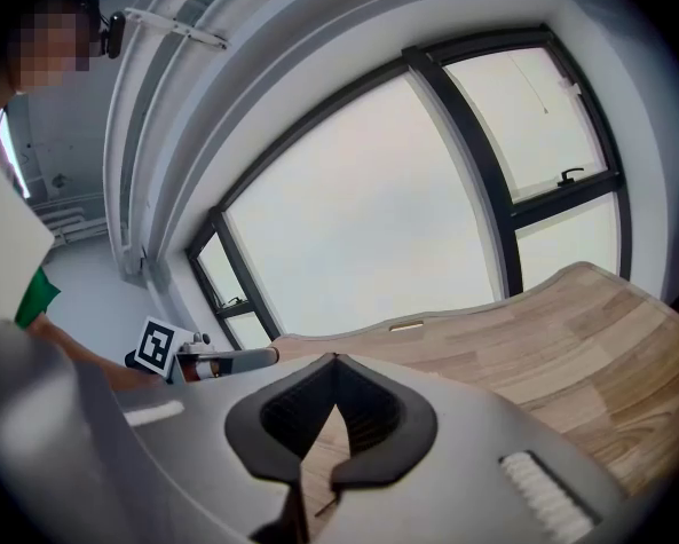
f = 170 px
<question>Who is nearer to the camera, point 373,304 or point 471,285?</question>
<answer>point 471,285</answer>
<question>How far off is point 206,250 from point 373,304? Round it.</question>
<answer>around 175 cm</answer>
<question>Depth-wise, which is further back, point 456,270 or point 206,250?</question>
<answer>point 206,250</answer>
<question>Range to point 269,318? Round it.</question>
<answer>around 141 cm</answer>
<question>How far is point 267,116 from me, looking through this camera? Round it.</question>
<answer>around 63 cm</answer>
